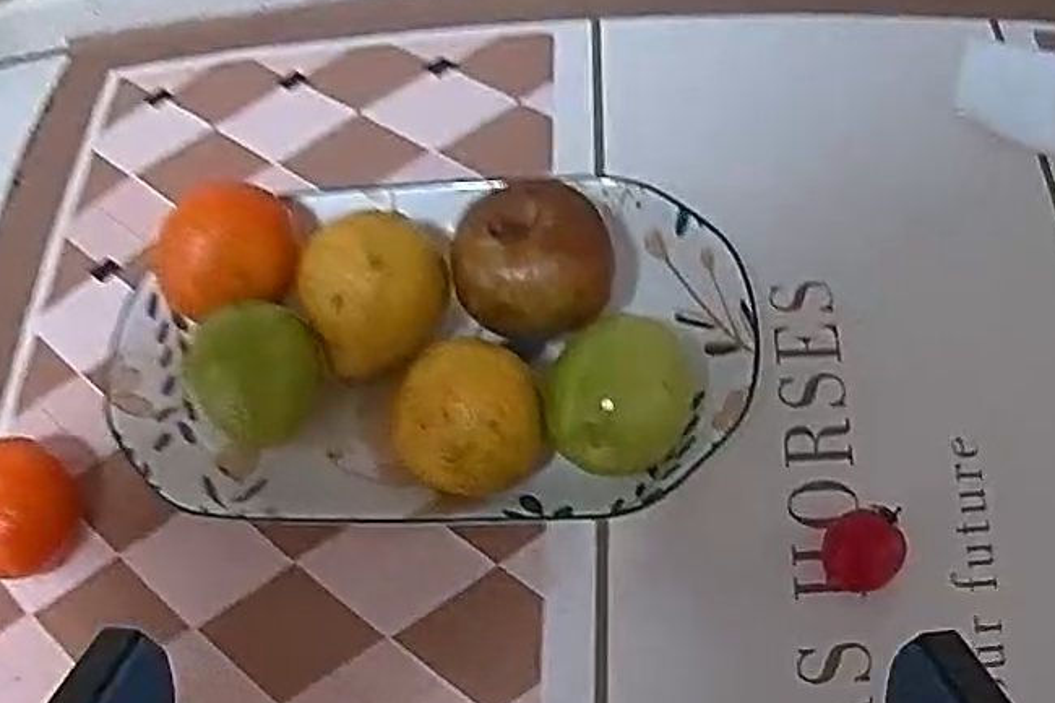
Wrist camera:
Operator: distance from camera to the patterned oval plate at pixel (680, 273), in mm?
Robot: 422 mm or so.
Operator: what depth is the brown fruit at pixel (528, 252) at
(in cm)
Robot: About 37.8 cm from the camera.
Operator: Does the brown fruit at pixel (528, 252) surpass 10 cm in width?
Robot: No
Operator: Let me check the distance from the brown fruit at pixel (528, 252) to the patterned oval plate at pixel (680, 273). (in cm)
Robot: It's about 7.9 cm.
